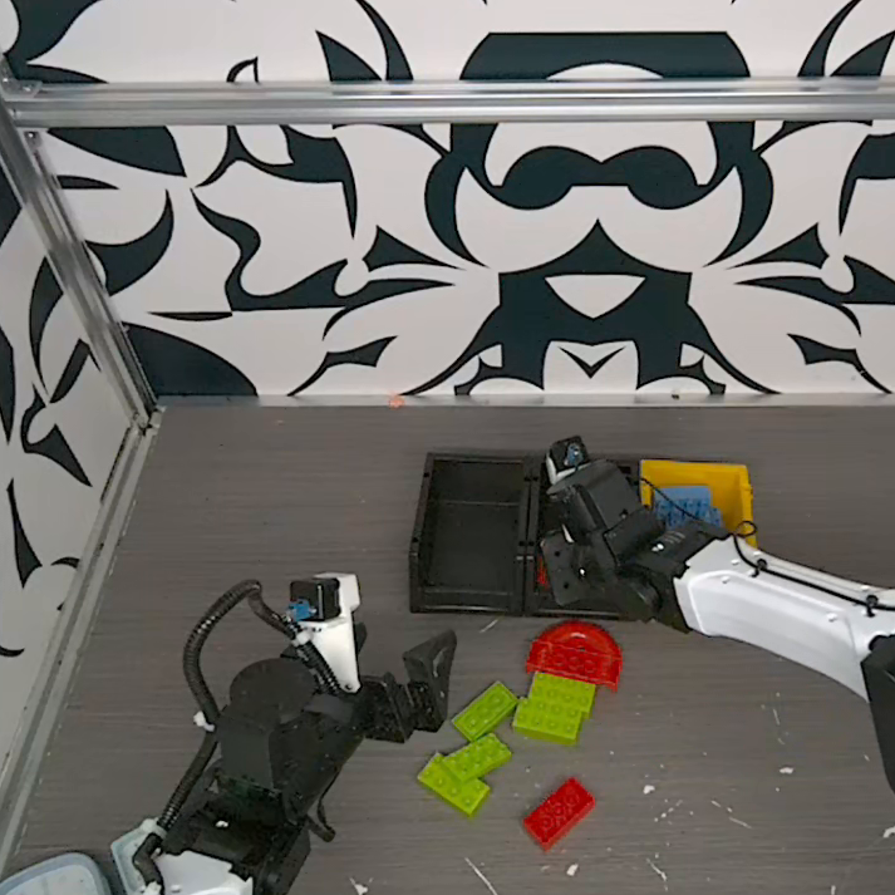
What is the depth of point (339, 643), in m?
0.741
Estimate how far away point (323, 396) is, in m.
1.279
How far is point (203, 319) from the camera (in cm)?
118.7
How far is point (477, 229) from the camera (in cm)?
109.4
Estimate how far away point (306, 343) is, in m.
1.212
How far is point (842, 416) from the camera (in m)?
1.259
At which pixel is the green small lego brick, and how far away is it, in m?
(490, 707), 0.961 m
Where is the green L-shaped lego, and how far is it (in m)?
(461, 776), 0.892 m
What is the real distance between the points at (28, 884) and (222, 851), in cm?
32.8
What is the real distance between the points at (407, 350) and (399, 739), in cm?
60.9
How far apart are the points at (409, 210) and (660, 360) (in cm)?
38.1
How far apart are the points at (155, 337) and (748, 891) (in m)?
0.953
